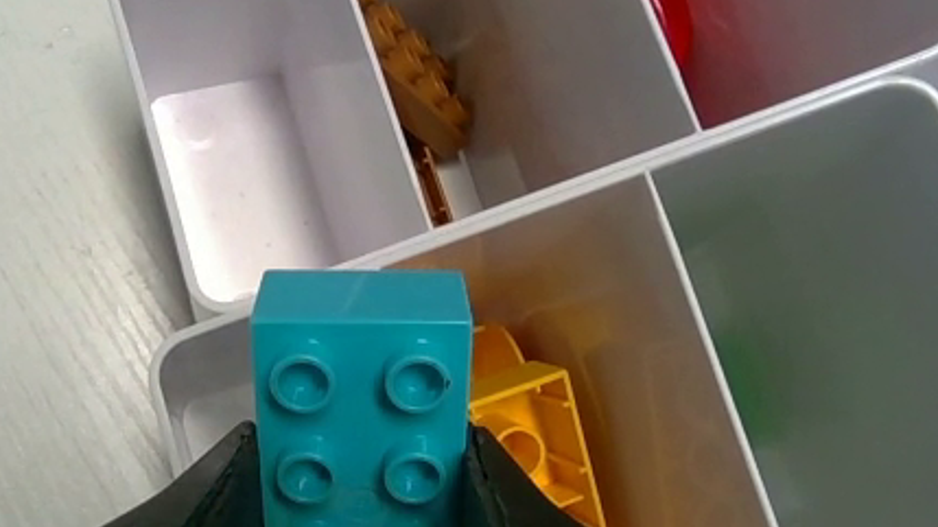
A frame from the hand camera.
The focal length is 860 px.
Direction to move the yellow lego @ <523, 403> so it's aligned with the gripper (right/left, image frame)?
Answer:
left
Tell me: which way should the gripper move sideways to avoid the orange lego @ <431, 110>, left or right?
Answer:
left
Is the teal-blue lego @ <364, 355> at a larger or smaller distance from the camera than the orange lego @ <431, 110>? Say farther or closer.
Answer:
closer
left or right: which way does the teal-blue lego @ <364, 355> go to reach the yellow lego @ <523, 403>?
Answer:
right
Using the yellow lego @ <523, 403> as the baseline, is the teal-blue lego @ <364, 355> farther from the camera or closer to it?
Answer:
closer
